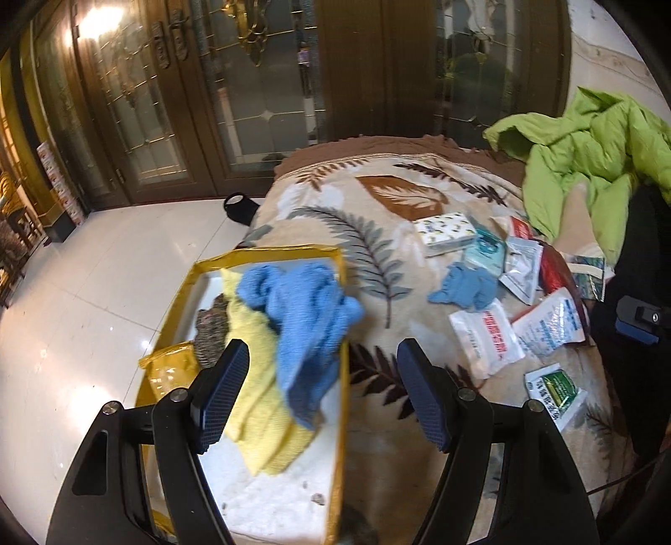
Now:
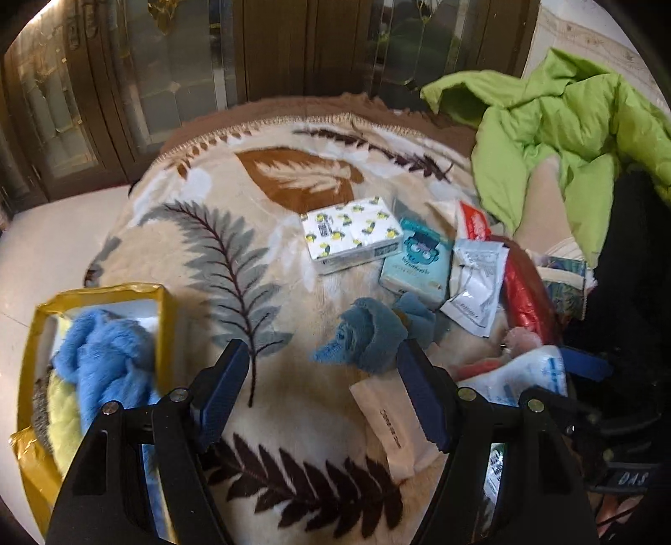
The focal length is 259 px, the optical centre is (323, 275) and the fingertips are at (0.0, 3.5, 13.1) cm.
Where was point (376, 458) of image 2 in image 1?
[463, 366]
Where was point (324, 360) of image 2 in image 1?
[433, 301]
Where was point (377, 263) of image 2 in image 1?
[460, 251]
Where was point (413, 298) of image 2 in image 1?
[484, 271]
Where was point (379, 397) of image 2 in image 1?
[467, 323]
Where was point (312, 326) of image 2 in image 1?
[424, 285]
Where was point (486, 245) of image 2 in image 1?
[528, 242]
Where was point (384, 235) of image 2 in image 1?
[466, 233]
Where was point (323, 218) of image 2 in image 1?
[428, 222]
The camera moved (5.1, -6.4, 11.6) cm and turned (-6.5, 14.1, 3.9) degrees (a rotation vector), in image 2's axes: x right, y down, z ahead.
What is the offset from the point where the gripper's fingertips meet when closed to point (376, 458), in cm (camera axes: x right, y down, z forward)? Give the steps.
In image 1: (463, 366)
Lens distortion: too large to triangulate
Depth by eye ≈ 13.5 cm
Right of the camera ≈ 3.5 cm
Down from the camera ≈ 12.0 cm
Offset = (right, down, depth) − fingertips = (3.5, 12.0, 13.5) − (0.0, 3.5, 13.1) = (3.5, 8.5, 0.4) cm
Between the fingers? no
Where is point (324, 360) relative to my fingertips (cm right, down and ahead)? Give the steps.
In image 1: (433, 301)
Lens distortion: small
Corrected for the turn = (433, 301) rotated by (6.5, -14.1, -3.9) degrees = (364, 266)
Parallax in y = 266 − 360 = -94 px
Pixels from centre = 266 − 275 = -9 px
Depth = (focal length × move down − pixels from centre × move ahead) ÷ parallax = (259 × (-6.4) − (-9) × 11.6) ÷ (-94) = (-1657.6 − (-104.4)) ÷ (-94) = -1553.2 ÷ (-94) = 16.5 cm
Right of the camera ≈ 0.1 cm
Down from the camera ≈ 5.7 cm
Offset = (right, down, depth) − fingertips = (0.1, 5.7, 16.5) − (0.0, 3.5, 13.1) = (0.1, 2.2, 3.4) cm
Between the fingers? no
